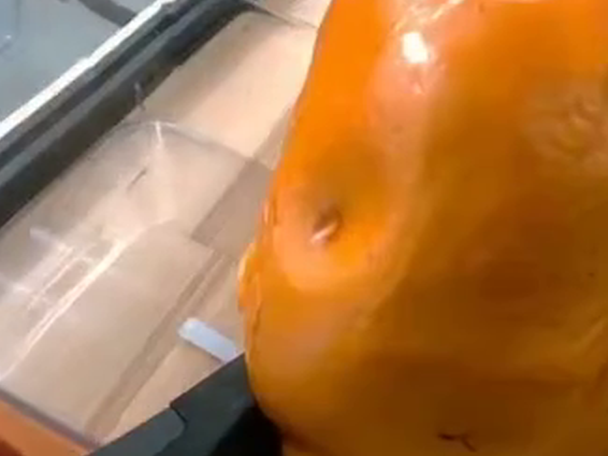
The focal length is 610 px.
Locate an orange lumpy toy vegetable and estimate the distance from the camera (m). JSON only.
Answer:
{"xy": [504, 232], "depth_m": 0.056}

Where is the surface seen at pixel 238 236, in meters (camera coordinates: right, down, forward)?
(-0.028, 0.004, 0.283)

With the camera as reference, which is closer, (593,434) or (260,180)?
(593,434)

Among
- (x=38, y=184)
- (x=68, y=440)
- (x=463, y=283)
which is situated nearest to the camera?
(x=463, y=283)

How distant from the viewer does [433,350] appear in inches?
2.39

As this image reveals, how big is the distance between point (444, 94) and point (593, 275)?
0.077ft

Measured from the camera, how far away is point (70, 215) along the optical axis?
0.28 metres

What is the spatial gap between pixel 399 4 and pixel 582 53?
2.0 centimetres

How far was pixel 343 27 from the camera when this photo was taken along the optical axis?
0.07m

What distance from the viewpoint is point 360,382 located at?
0.06 meters

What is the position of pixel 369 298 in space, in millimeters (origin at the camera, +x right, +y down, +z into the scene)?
(7, 7, 62)

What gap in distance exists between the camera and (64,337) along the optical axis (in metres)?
0.25

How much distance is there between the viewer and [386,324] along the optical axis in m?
0.06

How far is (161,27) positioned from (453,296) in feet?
1.05

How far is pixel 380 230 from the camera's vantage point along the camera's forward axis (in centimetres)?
6.2

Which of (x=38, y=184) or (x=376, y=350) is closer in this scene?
(x=376, y=350)

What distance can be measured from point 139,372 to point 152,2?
212 mm

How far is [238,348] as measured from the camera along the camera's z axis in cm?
25.1
